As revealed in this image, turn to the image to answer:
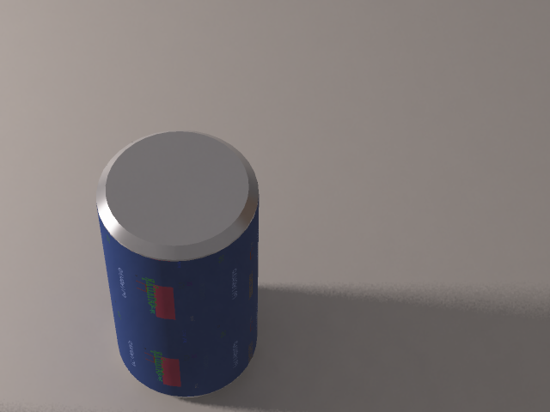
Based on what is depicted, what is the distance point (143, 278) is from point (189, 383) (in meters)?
0.084

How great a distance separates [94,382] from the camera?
2.057 feet

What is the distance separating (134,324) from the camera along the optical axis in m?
0.579

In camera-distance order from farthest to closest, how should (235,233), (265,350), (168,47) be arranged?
1. (168,47)
2. (265,350)
3. (235,233)

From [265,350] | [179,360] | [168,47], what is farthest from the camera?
[168,47]

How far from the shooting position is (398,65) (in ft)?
2.453

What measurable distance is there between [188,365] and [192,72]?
20.7cm

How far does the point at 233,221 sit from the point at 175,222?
23 mm

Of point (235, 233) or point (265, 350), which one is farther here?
point (265, 350)

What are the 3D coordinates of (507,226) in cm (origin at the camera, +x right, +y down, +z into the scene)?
(11.8, 1.0, 68.4)

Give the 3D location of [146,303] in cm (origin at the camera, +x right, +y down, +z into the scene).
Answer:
(-5.3, 4.1, 55.8)

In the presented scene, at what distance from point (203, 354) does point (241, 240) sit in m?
0.074

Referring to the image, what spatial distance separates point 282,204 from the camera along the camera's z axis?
690mm

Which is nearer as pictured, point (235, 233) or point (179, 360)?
point (235, 233)

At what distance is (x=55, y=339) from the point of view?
64.0 centimetres

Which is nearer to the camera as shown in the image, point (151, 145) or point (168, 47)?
point (151, 145)

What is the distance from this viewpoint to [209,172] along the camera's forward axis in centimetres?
54.7

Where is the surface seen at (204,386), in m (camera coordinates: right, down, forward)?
(-0.032, 0.083, 0.613)

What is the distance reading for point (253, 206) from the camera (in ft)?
1.776

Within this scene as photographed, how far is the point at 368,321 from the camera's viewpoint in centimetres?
64.9

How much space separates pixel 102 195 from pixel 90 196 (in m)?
0.152

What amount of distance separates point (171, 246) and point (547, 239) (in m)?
0.236

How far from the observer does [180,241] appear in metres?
0.527
